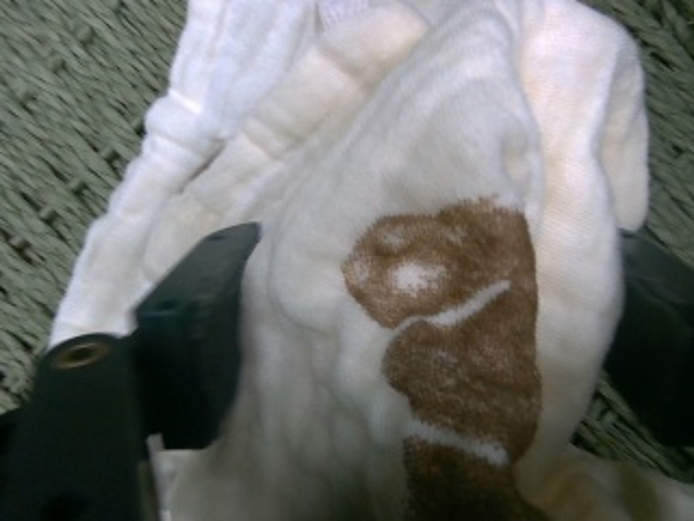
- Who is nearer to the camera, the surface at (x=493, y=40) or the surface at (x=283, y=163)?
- The surface at (x=493, y=40)
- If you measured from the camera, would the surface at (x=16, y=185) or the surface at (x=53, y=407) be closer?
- The surface at (x=53, y=407)
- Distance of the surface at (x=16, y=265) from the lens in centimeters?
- Approximately 12.4 cm
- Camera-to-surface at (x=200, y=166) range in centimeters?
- Approximately 10.1 cm
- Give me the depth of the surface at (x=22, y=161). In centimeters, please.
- Approximately 12.3 cm
